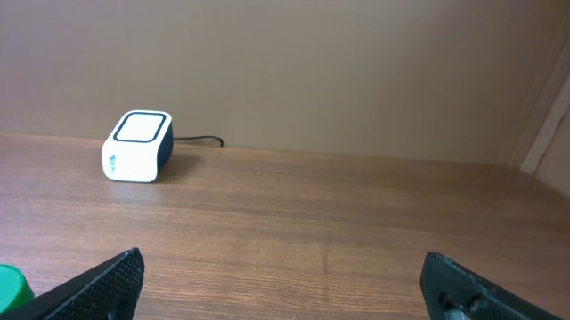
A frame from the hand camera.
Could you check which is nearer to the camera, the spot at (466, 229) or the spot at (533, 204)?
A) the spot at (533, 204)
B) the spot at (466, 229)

B) the spot at (466, 229)

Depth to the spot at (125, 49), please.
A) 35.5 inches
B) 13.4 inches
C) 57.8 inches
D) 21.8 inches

D) 21.8 inches

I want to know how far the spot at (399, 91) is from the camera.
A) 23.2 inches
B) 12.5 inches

A) 23.2 inches

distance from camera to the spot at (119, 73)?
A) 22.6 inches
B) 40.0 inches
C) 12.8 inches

A) 22.6 inches

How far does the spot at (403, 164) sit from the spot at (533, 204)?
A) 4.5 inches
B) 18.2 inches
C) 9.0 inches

C) 9.0 inches

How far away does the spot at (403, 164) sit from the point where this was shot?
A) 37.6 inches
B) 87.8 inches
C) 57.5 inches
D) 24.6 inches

D) 24.6 inches

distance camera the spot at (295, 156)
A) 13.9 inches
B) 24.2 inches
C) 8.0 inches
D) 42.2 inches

B) 24.2 inches

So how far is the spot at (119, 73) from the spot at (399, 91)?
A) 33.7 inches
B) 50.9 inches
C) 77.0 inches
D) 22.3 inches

D) 22.3 inches

